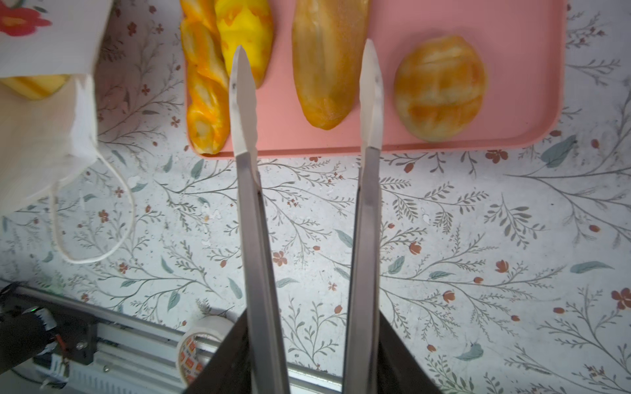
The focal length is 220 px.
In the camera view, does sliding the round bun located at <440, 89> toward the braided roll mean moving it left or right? Left
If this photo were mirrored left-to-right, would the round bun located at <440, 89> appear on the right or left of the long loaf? Left
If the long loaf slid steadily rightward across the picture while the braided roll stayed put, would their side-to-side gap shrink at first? No
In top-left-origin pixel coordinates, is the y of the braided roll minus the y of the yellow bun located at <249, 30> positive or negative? Positive
